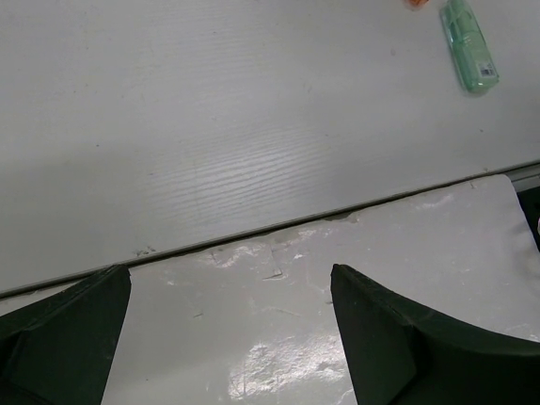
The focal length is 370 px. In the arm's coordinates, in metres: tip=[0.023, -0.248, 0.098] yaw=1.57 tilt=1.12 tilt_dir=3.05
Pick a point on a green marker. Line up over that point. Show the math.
Green marker: pixel (476, 70)
Where the gripper would land: (207, 287)
Gap right in the image: about 0.217 m
Gap up in the image: about 0.174 m
Image right, in the arm's axes = (cos(yaw), sin(yaw)) = (cos(1.57), sin(1.57)) = (0.001, 1.000)
Image up, in the arm's axes = (-sin(yaw), cos(yaw)) = (-1.000, 0.001)
Move = gap right * image right + gap up * image up = 0.217 * (0.001, 1.000) + 0.174 * (-1.000, 0.001) = (-0.174, 0.217) m
Target = tip + move = (0.023, -0.248) + (-0.174, 0.217) = (-0.151, -0.031) m
Length of the move = sqrt((-0.174)^2 + 0.217^2) = 0.278 m
Lined up before moving (within 0.02 m)? 0.278 >= 0.02, so no
